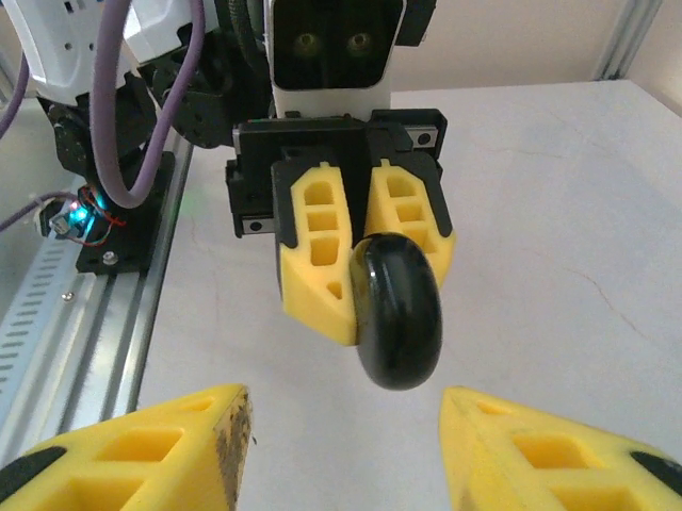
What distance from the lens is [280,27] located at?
0.134 m

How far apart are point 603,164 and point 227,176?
1.715 feet

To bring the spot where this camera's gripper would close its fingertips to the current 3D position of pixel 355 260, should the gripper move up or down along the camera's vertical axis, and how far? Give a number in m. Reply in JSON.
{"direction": "up", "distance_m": 0.032}

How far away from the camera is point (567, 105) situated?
63.3cm

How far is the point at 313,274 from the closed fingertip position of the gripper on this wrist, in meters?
0.053

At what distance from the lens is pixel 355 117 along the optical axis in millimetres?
190

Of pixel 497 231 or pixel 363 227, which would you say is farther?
pixel 497 231

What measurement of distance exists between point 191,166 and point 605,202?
0.500 m

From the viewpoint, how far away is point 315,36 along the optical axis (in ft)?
0.450

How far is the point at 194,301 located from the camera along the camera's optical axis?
384mm

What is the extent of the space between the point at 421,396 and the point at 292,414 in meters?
0.099

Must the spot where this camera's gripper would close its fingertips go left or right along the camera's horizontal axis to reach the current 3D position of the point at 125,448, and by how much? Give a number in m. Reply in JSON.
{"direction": "left", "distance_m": 0.037}

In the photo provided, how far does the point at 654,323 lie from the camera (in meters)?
0.364

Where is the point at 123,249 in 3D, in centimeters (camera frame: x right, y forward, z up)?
(-21.5, 41.7, 0.4)

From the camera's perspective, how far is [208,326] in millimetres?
365

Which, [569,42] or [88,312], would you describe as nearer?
[88,312]

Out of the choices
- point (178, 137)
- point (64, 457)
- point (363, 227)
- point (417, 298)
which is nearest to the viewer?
point (64, 457)

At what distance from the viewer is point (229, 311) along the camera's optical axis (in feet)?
1.232

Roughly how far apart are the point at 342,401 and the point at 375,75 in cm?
24.3

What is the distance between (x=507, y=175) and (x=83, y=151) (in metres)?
0.457

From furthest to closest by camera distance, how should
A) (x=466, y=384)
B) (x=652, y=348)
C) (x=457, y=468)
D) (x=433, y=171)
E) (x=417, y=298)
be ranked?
(x=652, y=348), (x=466, y=384), (x=433, y=171), (x=417, y=298), (x=457, y=468)

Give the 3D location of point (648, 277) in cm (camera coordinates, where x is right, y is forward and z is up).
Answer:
(30.0, 39.9, -2.3)

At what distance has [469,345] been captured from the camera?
0.350 m

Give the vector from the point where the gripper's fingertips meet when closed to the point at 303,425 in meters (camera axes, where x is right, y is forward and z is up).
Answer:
(-0.027, 0.212, -0.092)

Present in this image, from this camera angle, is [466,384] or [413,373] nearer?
[413,373]

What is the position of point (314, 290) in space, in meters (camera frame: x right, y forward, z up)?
(-0.007, 0.137, -0.012)

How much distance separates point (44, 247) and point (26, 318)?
0.303ft
